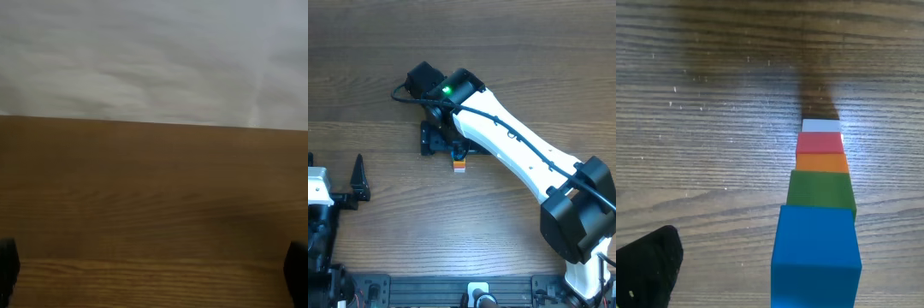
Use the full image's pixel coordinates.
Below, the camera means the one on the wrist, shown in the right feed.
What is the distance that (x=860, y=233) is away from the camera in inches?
9.01

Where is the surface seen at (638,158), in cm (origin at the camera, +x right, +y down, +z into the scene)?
(-9.5, 0.4, 22.5)

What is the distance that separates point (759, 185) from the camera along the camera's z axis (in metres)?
0.221

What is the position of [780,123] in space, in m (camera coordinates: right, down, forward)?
(0.008, -0.021, 0.196)

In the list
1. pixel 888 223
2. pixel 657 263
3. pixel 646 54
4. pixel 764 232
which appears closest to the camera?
pixel 657 263

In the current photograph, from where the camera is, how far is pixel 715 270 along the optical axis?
0.269 metres

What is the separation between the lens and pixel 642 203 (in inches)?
9.59

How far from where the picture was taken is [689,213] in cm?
24.2

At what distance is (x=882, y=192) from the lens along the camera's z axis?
0.685 ft

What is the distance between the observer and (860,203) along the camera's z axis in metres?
0.215

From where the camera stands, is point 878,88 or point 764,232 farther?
point 764,232

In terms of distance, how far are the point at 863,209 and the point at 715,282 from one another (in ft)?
0.524

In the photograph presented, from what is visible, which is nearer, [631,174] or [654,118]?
[654,118]

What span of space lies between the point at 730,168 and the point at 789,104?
0.067 metres

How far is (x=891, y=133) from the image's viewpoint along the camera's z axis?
187 mm

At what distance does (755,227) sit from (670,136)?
0.322 feet

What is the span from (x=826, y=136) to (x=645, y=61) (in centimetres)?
12.4
